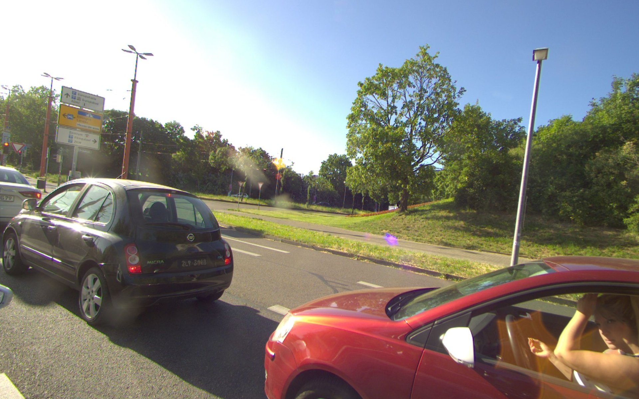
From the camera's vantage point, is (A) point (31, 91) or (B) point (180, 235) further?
(A) point (31, 91)

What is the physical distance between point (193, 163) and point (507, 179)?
67.6 meters

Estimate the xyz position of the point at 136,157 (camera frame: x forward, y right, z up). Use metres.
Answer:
(62.97, -35.40, 9.36)

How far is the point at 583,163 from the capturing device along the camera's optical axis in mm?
19050

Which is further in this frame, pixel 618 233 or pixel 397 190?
pixel 397 190

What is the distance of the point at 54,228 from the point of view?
13.2 ft

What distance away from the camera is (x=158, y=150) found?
63.5 meters

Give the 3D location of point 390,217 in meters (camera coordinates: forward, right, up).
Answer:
(24.54, 5.18, -0.63)

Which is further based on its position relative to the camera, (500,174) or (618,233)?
(500,174)

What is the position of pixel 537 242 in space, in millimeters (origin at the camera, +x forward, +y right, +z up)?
(15825, 10439, -1572)

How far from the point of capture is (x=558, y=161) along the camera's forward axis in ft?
66.0

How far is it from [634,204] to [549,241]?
3.89 metres

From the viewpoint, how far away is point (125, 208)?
11.8 feet

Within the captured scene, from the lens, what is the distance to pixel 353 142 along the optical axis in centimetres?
2221

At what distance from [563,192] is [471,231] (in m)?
5.49

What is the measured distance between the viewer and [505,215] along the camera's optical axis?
764 inches

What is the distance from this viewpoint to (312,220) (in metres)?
29.1

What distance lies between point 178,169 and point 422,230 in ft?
212

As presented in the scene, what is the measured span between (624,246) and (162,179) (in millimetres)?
71957

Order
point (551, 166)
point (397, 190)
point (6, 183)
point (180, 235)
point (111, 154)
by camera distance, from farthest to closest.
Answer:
point (111, 154) > point (397, 190) > point (551, 166) > point (6, 183) > point (180, 235)

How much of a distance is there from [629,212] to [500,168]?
627 centimetres

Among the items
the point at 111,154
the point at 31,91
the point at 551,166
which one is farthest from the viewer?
the point at 31,91

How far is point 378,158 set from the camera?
22366mm
